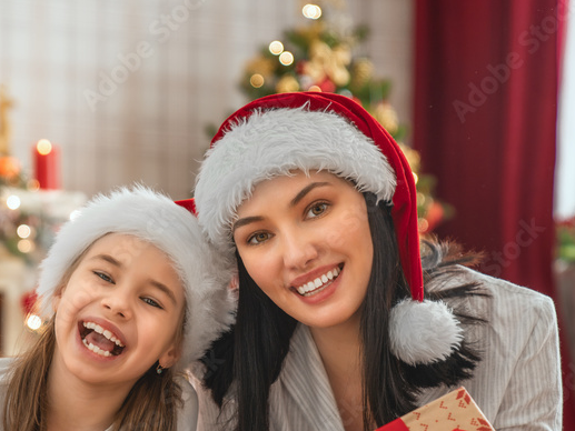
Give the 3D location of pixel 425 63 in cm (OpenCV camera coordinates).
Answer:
(69, -77, 516)

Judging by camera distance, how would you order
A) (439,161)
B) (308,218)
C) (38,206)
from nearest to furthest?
1. (308,218)
2. (38,206)
3. (439,161)

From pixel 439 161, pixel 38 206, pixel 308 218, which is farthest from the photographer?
pixel 439 161

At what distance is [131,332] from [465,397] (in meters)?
0.51

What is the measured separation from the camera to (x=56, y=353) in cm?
155

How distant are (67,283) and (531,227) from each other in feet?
9.55

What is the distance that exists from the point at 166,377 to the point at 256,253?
0.27 metres

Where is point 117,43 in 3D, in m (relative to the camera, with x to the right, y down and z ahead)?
(-0.84, -0.85, 4.91)

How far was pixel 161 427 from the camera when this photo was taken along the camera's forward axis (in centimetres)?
152

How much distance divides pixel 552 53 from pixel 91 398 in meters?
3.20

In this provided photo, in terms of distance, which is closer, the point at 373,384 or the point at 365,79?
the point at 373,384

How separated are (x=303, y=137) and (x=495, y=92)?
10.3 feet

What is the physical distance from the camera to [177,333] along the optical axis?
5.08ft

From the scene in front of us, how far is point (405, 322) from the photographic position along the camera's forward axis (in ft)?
4.94

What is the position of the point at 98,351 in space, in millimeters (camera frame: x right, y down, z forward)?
(-281, 202, 1456)

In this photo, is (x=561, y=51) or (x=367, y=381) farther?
(x=561, y=51)

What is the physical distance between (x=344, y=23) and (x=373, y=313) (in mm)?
2986

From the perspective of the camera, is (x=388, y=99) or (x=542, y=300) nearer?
(x=542, y=300)

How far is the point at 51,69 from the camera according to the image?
475 centimetres

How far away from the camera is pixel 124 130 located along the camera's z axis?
4858mm

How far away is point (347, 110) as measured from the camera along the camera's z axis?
5.24 feet

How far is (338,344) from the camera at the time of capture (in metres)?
1.61

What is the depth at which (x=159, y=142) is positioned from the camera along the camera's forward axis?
16.1 ft
